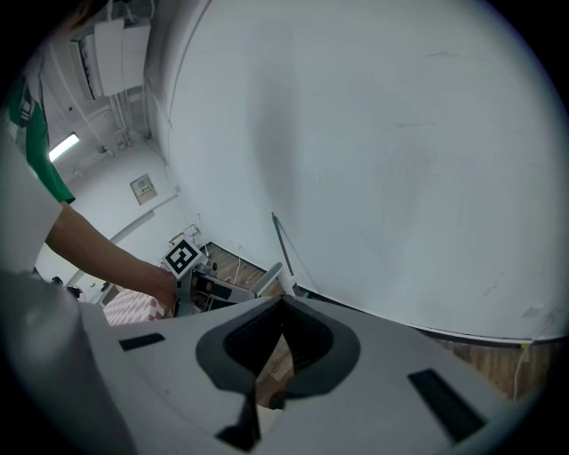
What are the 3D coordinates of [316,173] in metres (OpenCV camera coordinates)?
(0.114, -0.194, 0.459)

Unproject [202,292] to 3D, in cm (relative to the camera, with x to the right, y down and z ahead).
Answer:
(-15.5, 12.2, 21.5)

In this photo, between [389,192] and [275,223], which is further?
[275,223]

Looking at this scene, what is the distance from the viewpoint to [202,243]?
272.0 cm

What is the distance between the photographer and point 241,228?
1.172 meters

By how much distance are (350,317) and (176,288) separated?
27.9 centimetres

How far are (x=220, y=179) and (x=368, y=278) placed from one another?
44.63 inches

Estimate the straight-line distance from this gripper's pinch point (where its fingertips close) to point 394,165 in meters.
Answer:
0.413

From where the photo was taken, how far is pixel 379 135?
26.9cm

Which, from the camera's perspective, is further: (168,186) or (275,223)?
(168,186)

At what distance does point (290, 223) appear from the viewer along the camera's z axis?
705 mm

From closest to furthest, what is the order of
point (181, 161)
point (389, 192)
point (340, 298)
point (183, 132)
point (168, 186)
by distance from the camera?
point (389, 192) < point (340, 298) < point (183, 132) < point (181, 161) < point (168, 186)

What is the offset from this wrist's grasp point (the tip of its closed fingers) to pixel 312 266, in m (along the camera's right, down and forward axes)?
(0.171, 0.178, 0.676)

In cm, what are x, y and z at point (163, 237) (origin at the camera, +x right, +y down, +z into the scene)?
(-247.7, 20.3, 218.8)

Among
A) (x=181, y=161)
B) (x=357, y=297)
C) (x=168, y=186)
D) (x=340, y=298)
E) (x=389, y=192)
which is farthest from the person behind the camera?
(x=168, y=186)

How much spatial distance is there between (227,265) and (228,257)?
173 millimetres

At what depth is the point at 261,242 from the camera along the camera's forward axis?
3.462ft

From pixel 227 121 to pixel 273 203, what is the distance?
0.505 meters

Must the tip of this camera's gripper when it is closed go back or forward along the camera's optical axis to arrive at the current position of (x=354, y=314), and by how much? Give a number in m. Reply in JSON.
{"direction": "back", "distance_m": 0.033}

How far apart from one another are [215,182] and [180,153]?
855 millimetres

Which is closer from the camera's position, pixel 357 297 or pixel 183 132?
pixel 357 297

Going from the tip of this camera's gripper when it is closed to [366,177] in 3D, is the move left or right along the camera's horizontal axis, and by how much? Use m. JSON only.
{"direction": "right", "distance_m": 0.252}

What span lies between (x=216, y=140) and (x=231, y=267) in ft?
5.214

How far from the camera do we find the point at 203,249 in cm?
268.3

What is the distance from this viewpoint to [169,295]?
0.202m

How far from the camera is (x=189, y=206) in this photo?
2201mm

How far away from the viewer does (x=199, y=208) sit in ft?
5.829
